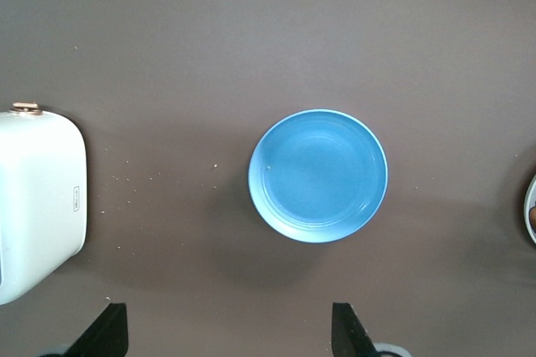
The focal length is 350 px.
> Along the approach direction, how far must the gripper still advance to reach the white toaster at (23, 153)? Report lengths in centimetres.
23cm
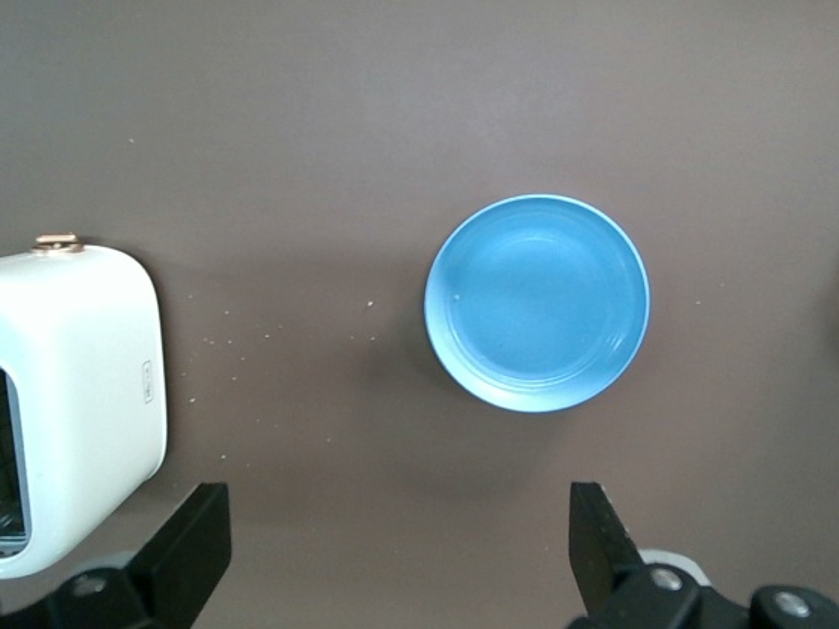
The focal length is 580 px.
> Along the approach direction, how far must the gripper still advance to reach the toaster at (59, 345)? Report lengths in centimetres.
23cm
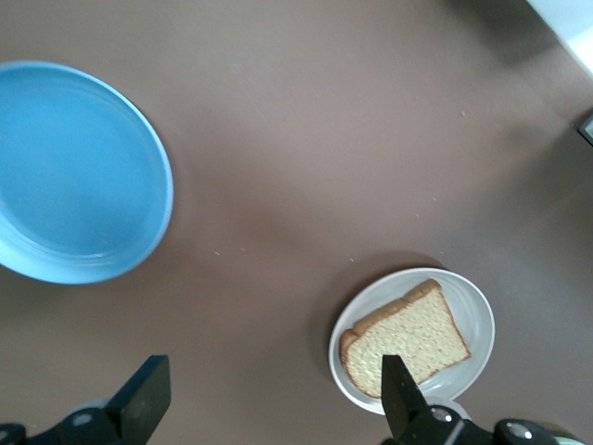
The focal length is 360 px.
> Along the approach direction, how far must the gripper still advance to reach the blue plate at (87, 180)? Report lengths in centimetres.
18cm
